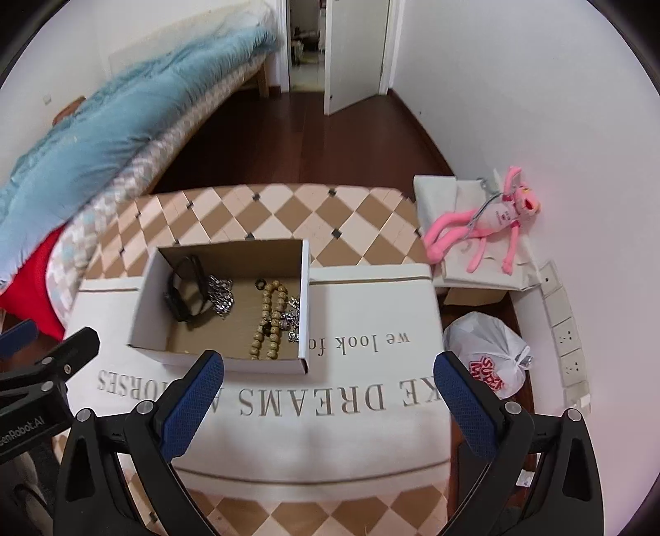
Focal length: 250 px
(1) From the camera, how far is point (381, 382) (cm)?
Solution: Approximately 24.8 centimeters
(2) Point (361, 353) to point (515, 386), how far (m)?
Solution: Approximately 0.576 meters
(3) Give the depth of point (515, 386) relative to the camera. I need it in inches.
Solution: Approximately 20.1 inches
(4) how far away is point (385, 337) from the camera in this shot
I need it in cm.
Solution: Approximately 27.4 centimeters
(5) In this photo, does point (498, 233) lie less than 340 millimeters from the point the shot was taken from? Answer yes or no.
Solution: No
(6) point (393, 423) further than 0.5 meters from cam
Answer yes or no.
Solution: No
